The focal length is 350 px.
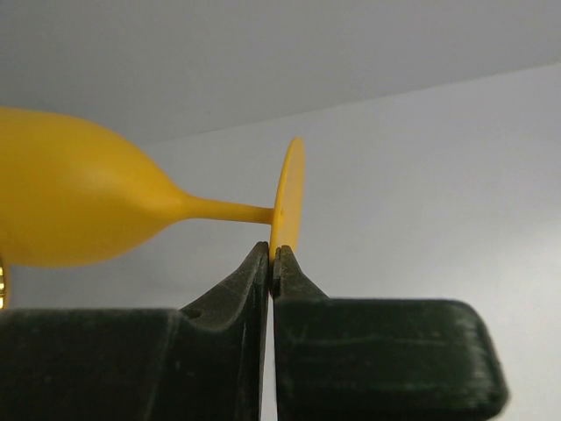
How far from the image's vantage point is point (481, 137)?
0.42 metres

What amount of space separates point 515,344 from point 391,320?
36.6 centimetres

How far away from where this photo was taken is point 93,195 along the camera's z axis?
0.14 meters

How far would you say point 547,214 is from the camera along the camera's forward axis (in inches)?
14.29

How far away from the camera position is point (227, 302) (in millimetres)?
82

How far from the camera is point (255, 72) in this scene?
0.44 m

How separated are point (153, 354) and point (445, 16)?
46.4 centimetres

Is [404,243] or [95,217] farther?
[404,243]

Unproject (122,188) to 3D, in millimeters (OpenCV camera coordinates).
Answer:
(-72, -9, 150)

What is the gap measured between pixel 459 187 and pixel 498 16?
200mm

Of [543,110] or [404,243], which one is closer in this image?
[404,243]

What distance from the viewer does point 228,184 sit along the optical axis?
46.7 cm

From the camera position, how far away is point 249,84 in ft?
1.48

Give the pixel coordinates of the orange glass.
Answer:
(70, 210)

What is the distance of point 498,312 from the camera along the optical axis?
0.33 meters

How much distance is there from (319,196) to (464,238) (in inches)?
6.63

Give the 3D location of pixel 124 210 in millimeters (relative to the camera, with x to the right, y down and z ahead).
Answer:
(-72, 1, 152)
